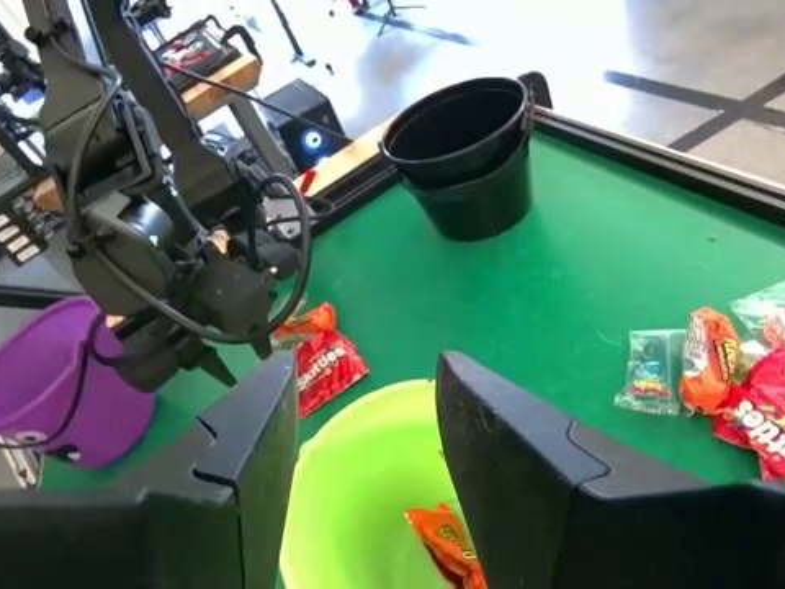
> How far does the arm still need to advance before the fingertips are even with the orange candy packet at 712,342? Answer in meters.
0.221
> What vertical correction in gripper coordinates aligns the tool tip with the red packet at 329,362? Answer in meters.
down 0.187
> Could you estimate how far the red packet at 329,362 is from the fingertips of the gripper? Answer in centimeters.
40.6
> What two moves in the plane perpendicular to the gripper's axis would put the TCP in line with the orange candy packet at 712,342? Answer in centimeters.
right 24.2, then down 9.8
